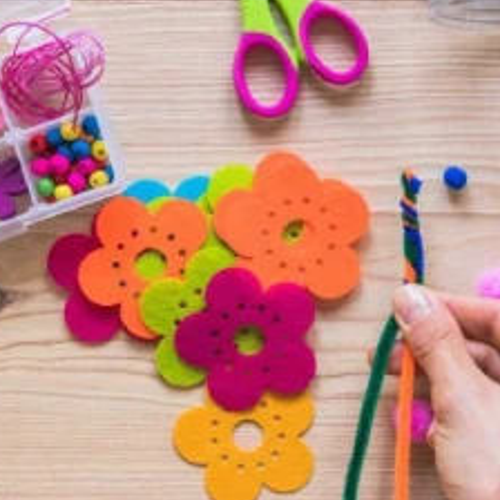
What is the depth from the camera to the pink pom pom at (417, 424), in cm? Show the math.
Opposite edges: (417, 397), (417, 444)
Actual span across the view ≈ 3.0 cm
Span in pixels = 444 − 397 = 47 px
Focal length ≈ 1340 px
Distance = focal length × actual span ÷ span in pixels = 1340 × 3.0 ÷ 47 = 85.5 cm
